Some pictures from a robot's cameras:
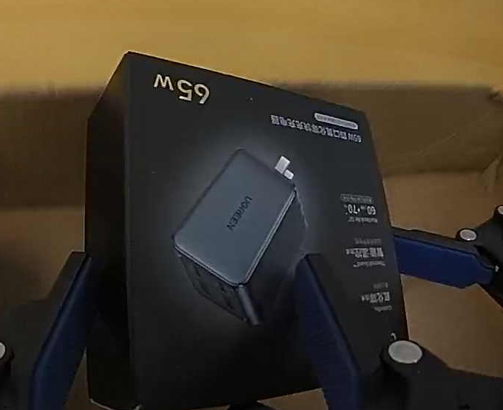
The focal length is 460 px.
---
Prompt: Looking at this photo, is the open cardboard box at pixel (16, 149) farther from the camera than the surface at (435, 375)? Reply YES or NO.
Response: YES.

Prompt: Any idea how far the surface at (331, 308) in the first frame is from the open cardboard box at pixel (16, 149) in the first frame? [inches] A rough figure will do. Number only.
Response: 5

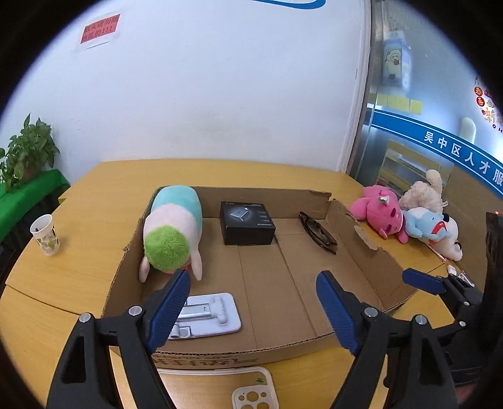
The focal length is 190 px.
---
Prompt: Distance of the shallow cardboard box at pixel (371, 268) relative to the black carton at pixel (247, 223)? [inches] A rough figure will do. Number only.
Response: 11

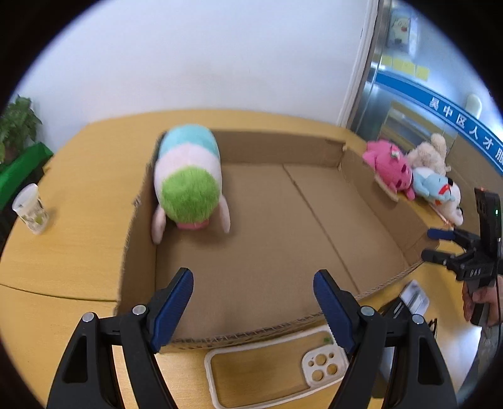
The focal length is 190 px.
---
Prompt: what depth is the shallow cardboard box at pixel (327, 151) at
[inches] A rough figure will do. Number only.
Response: 17

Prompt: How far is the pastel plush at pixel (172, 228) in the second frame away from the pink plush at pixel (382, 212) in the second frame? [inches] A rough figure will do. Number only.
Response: 21

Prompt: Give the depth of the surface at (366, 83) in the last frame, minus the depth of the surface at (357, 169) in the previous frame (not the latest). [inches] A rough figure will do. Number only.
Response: -11

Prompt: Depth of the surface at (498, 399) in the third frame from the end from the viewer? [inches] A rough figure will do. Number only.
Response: 3

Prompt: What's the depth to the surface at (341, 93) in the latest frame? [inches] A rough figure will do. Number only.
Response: 32

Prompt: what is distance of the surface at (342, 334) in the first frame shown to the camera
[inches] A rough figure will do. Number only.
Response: 4

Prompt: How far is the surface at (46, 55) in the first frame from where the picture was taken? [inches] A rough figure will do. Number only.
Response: 9

